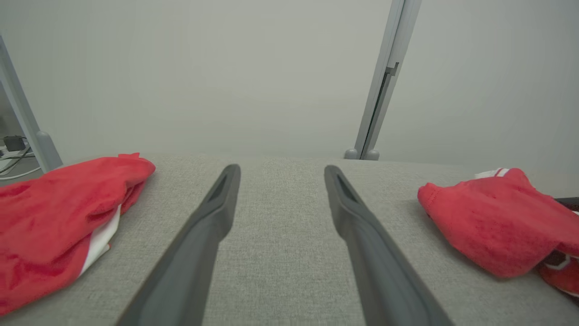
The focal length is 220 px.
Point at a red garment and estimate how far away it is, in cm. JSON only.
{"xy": [505, 223], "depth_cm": 19.9}
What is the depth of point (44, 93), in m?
0.605
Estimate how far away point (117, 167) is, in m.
0.249
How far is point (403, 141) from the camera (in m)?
0.695
